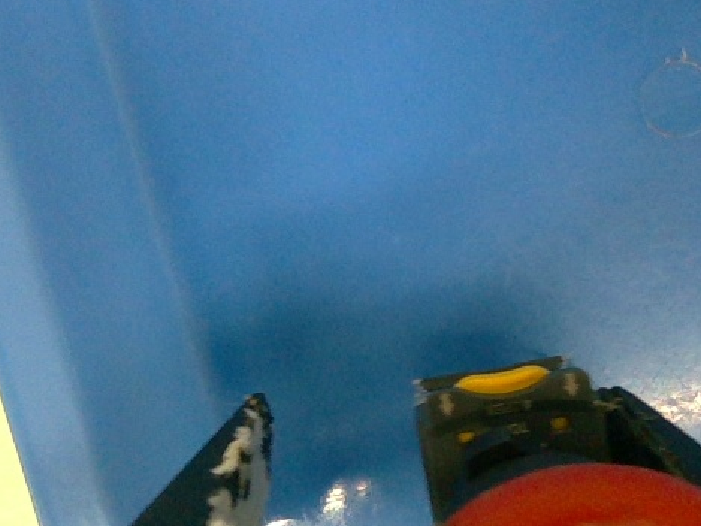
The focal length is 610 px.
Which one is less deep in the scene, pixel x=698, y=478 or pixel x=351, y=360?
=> Pixel x=698, y=478.
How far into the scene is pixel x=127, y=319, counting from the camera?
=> 4.7 inches.
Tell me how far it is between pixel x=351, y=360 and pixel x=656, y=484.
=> 3.0 inches.
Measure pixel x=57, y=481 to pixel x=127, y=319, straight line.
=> 1.2 inches.
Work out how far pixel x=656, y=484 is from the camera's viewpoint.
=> 2.2 inches.
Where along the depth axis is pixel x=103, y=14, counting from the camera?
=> 5.3 inches.
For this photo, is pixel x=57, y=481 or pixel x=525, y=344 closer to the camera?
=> Pixel x=57, y=481.
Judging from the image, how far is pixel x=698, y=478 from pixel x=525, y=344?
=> 2.0 inches.
